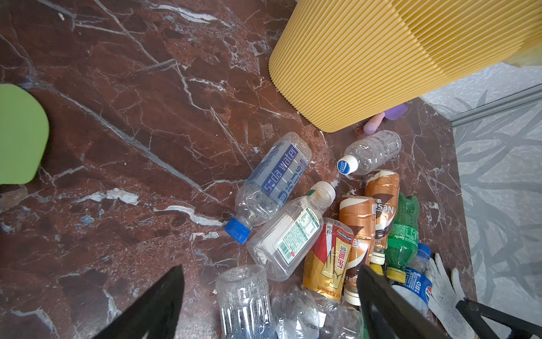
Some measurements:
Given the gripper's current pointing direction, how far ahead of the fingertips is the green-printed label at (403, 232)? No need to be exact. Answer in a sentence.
In the pointing direction, the distance still to close between the jaws and the green-printed label at (403, 232) is 21 cm.
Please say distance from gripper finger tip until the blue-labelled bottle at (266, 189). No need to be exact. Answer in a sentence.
Measured from the fingertips, the blue-labelled bottle at (266, 189) is 16 cm away.
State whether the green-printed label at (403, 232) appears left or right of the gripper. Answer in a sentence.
The lateral correction needed for the green-printed label at (403, 232) is to the right.
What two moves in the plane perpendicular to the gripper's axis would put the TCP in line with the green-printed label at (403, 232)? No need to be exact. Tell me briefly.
Move 26 cm right and 18 cm down.
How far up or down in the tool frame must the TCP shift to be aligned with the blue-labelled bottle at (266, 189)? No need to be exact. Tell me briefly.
Go 5 cm down.
